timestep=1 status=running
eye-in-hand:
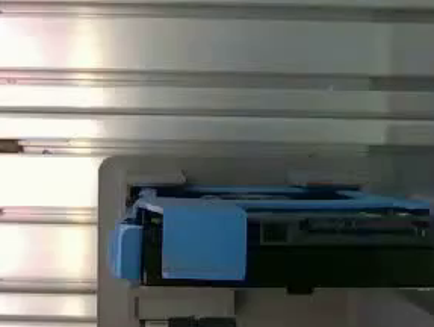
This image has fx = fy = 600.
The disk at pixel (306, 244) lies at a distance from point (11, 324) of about 8.5 in.
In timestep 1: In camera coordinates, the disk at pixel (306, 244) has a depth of 7.8 in.
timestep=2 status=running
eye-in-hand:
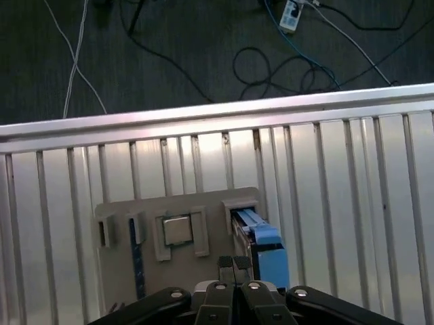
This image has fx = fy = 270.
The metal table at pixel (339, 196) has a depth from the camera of 13.8 in.
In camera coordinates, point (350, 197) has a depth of 13.8 in.
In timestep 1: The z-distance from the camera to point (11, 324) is 13.5 in.
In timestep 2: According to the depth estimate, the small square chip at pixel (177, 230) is 12.8 in from the camera.
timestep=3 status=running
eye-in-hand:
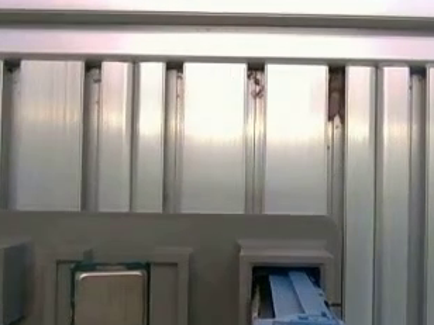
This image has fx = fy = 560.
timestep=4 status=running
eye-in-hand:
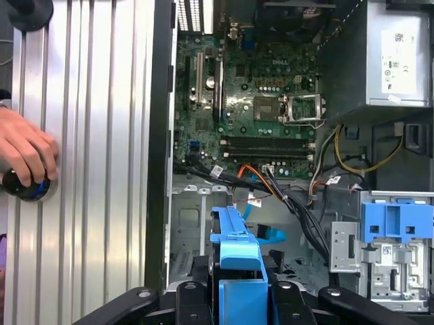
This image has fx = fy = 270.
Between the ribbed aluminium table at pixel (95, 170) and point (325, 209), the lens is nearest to point (325, 209).
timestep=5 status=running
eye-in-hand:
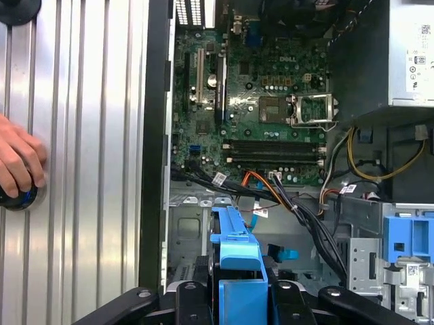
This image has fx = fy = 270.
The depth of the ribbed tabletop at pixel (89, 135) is 17.3 in.
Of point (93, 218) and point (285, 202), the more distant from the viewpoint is point (93, 218).
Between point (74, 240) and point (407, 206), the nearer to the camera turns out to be point (407, 206).
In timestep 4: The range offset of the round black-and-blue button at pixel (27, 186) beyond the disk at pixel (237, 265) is 11.6 in.
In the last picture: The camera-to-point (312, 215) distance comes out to 14.3 in.
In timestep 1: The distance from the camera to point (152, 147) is 13.6 in.
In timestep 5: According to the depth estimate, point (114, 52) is 17.5 in from the camera.
